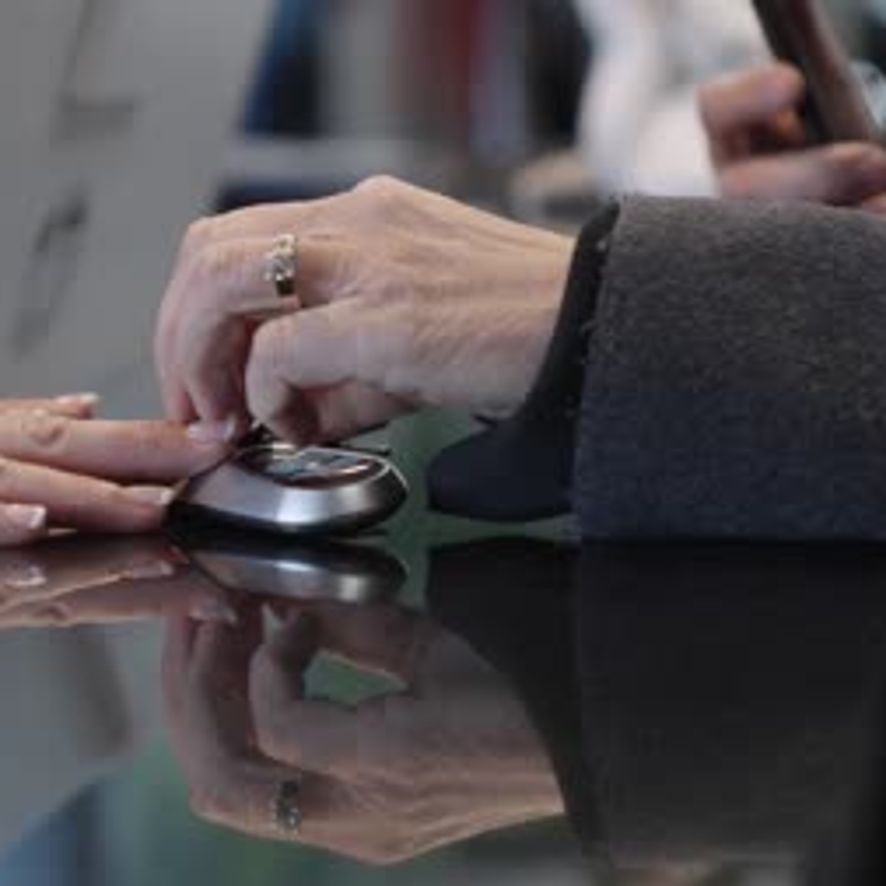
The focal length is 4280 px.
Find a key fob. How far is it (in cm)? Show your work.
Position in the image: (295, 488)
Opposite edges: (183, 492), (404, 488)
Apparent span = √((404 - 183)² + (492 - 488)²) = 221 px
Actual span ≈ 6.0 cm
Distance = focal length × actual span / apparent span = 4280 × 6.0 / 221 = 116.2 cm
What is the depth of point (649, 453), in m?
1.114
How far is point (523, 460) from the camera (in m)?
1.136
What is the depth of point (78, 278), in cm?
147.0
